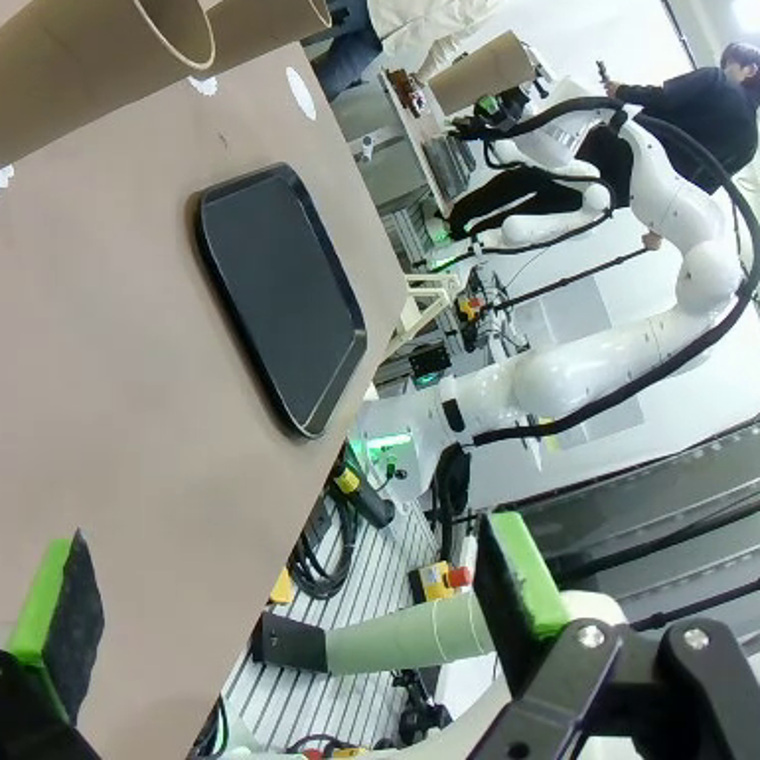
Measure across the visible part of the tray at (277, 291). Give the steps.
Physical size ≈ 26.4 cm
Edge pixels: (233, 180), (339, 403)
Size in the image = sqrt((339 - 233)^2 + (403 - 180)^2) = 247 px
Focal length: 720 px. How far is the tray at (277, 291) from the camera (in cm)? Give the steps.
Depth = focal length * physical size / size in the image = 720 * 26.4 / 247 = 77.0 cm
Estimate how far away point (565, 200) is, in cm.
246.1
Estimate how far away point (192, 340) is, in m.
0.569
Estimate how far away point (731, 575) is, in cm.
308.6
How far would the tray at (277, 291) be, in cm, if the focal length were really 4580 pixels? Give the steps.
Depth = focal length * physical size / size in the image = 4580 * 26.4 / 247 = 489.5 cm
